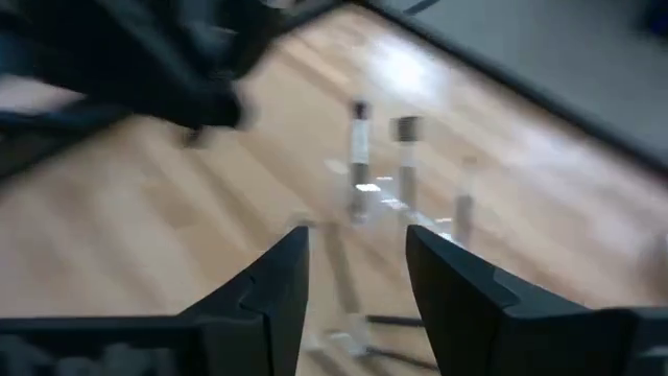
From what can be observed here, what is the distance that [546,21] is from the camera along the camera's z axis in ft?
6.839

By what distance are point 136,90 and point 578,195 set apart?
483 mm

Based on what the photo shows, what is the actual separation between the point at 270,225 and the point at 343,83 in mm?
256

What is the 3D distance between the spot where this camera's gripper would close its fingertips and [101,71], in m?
0.125

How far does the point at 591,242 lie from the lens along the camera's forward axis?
386mm

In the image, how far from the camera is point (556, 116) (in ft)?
1.605

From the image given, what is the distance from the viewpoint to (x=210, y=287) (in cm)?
35.2

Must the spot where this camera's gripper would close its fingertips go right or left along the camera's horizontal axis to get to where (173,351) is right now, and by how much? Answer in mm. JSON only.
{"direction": "left", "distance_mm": 27}

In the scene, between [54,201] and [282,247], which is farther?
[54,201]

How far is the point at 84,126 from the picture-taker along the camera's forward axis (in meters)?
0.431

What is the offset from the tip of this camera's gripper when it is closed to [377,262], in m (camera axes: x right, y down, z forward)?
(0.039, 0.066, 0.260)

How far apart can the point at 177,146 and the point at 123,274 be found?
0.174 m

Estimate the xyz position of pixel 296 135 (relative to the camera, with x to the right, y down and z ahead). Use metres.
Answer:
(-0.048, -0.068, 0.464)

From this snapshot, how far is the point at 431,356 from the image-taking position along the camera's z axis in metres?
0.321

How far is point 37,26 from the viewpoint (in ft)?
0.400

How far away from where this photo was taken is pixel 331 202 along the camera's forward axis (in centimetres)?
40.9

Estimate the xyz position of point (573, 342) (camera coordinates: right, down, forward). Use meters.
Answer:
(0.032, 0.021, 0.044)

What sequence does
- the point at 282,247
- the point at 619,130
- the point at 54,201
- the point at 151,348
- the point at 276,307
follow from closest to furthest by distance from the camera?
the point at 151,348 → the point at 276,307 → the point at 282,247 → the point at 54,201 → the point at 619,130

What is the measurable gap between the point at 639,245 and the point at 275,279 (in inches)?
19.07

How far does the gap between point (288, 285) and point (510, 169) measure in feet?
1.458

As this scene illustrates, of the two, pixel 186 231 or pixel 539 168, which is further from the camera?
pixel 539 168

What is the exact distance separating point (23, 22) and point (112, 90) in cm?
3.5

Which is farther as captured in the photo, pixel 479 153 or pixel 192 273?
pixel 479 153

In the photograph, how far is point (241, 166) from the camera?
0.435 meters

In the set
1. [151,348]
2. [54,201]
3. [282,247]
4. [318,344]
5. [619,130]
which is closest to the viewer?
[151,348]

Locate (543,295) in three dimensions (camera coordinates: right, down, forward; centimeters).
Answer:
(4.1, 2.1, 6.5)

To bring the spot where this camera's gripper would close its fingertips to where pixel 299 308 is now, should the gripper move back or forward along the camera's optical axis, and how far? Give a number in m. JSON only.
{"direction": "back", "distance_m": 0.026}
